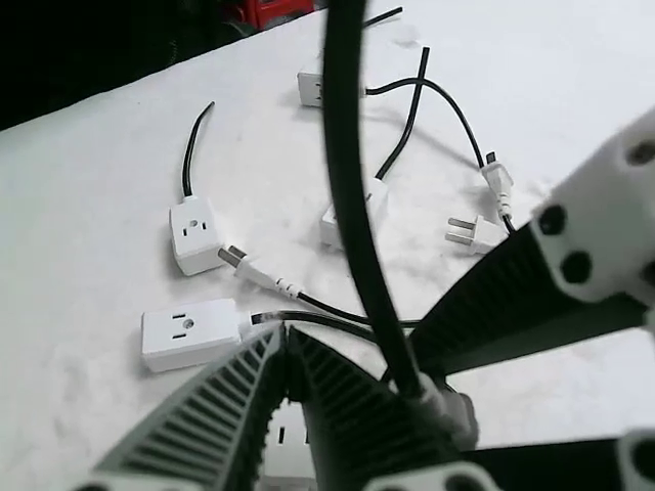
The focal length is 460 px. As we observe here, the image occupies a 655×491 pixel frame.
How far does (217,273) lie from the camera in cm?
29.2

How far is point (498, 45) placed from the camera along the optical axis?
15.36 inches

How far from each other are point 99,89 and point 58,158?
12.1 centimetres

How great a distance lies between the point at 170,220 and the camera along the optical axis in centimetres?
30.2

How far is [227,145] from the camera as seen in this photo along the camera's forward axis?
1.214ft

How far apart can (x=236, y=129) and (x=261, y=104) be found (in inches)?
1.36

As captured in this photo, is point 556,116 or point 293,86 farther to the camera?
point 293,86

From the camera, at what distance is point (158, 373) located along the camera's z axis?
257 mm

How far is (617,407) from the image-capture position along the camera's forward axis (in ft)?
0.682

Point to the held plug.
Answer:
(443,404)

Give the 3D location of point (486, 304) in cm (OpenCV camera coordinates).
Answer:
(3.8, 1.4, 11.1)

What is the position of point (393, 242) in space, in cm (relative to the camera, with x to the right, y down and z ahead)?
(4.0, -0.2, 28.4)

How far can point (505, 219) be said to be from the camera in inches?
10.65

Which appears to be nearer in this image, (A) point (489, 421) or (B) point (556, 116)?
(A) point (489, 421)

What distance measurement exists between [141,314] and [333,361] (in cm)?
20.7

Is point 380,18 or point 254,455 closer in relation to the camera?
point 254,455

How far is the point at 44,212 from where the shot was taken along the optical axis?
358 mm

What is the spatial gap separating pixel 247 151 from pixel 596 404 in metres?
0.280
